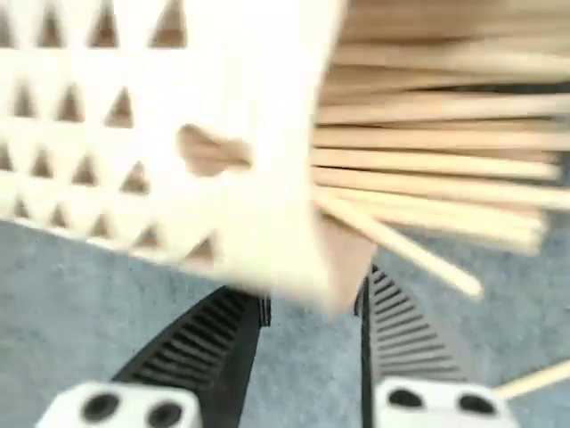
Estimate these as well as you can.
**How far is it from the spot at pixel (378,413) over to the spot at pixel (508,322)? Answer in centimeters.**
A string stretched from the spot at pixel (378,413) to the spot at pixel (508,322) would measure 12.4 cm.

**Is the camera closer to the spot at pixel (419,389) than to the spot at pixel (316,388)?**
Yes.

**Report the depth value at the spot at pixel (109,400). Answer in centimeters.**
In this image, the depth of the spot at pixel (109,400) is roughly 7.5 cm.

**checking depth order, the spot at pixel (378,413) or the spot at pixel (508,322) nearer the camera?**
Of the spot at pixel (378,413) and the spot at pixel (508,322), the camera is closer to the spot at pixel (378,413).

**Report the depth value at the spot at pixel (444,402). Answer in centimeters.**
The distance from the camera to the spot at pixel (444,402) is 7.2 cm.

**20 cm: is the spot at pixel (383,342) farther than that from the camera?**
No.

